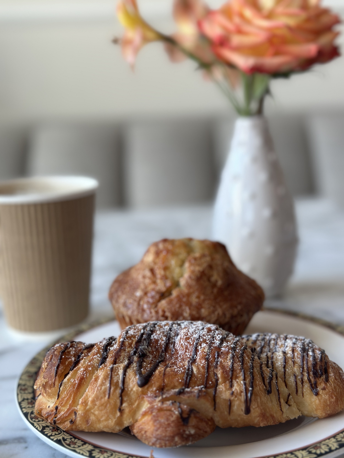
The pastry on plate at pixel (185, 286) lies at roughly 0.44 m from the camera.
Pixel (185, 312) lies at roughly 0.43 m from the camera.
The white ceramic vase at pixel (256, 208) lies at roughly 0.51 m from the camera.
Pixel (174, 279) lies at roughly 0.44 m from the camera.
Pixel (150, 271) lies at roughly 0.45 m from the camera.
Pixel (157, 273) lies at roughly 0.45 m from the camera.
